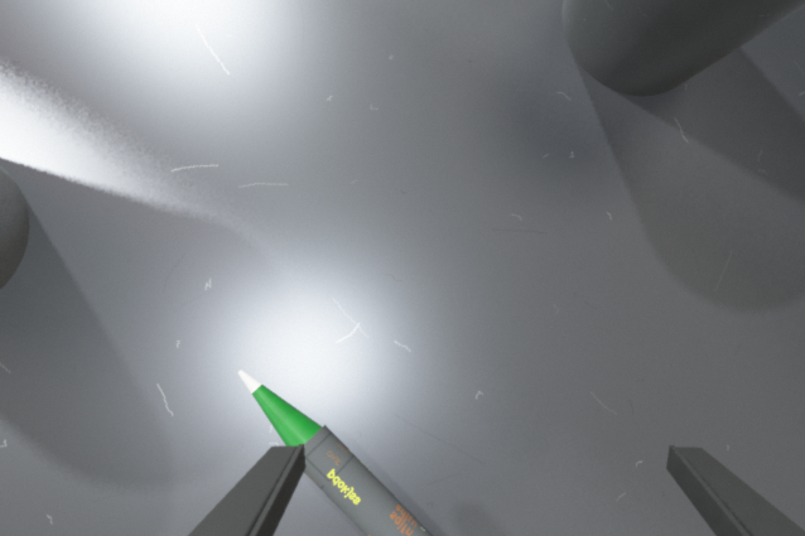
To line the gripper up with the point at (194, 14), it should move 10 centimetres left and 12 centimetres up.
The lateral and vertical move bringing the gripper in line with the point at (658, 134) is 7 centimetres right and 8 centimetres up.
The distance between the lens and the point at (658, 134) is 20 centimetres.
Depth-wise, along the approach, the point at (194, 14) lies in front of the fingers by 10 centimetres.
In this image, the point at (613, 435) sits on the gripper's right.
